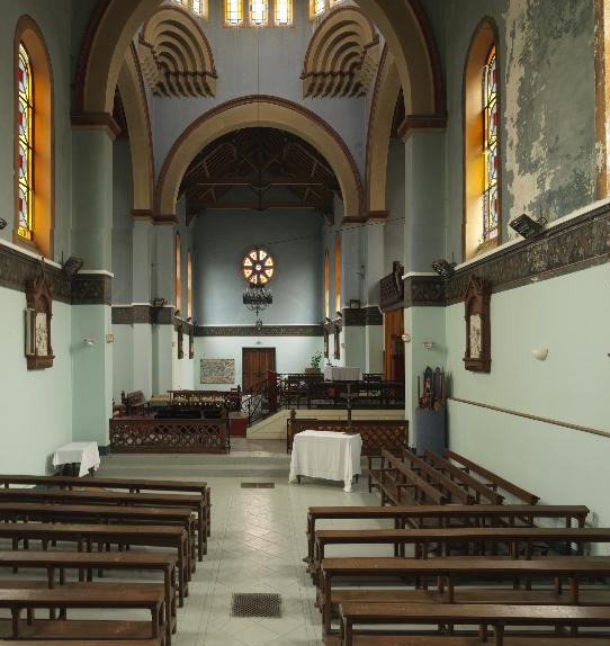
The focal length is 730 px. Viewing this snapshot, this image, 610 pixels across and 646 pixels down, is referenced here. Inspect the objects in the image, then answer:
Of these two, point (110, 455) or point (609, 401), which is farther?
point (110, 455)

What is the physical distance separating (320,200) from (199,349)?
8224 mm

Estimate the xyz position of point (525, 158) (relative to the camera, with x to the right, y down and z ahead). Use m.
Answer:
(2.59, -1.95, 8.69)

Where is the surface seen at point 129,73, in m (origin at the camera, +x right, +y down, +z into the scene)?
(-4.05, -5.78, 16.50)

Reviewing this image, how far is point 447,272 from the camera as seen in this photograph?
11950mm

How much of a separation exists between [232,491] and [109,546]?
3.63m

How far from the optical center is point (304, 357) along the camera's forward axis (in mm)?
31665

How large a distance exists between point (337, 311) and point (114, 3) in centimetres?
1559

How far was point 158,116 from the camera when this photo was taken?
19917 mm

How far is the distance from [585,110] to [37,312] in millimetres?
7348

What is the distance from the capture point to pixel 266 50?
19.7 m

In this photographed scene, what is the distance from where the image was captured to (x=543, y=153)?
812 centimetres

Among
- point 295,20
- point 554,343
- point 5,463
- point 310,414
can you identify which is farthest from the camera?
point 295,20

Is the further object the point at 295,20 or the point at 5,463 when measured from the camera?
the point at 295,20

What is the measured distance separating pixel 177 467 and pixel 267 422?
3797mm

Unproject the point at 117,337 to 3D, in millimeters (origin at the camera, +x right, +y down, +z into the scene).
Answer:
(-5212, 390, 20109)

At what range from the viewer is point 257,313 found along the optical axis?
1236 inches

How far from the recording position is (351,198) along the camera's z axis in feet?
66.9

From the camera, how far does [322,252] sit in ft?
104

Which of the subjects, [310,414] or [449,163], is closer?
[449,163]

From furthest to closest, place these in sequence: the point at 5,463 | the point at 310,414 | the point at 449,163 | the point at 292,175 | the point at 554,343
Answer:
the point at 292,175 → the point at 310,414 → the point at 449,163 → the point at 5,463 → the point at 554,343

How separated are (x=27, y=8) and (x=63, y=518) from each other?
7202 mm

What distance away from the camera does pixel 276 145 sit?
26.1 meters
